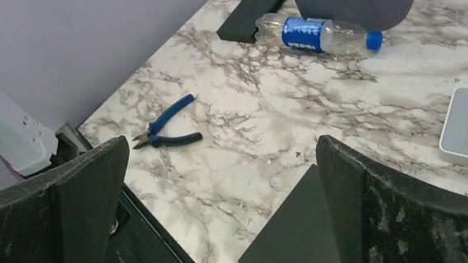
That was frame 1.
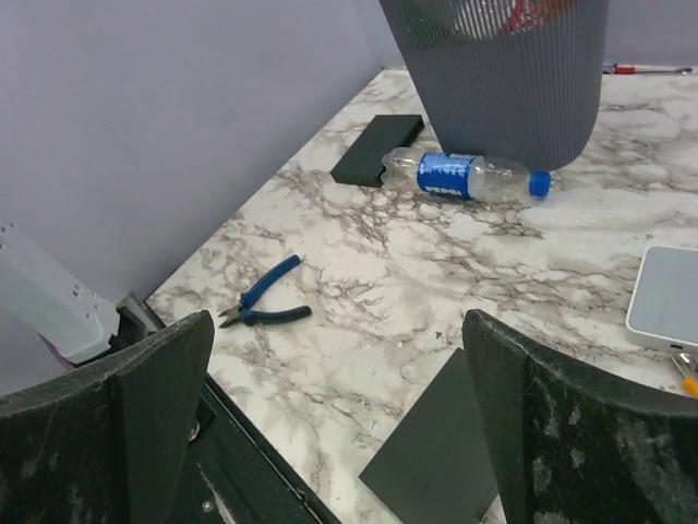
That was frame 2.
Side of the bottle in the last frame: right.
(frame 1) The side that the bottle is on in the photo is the right.
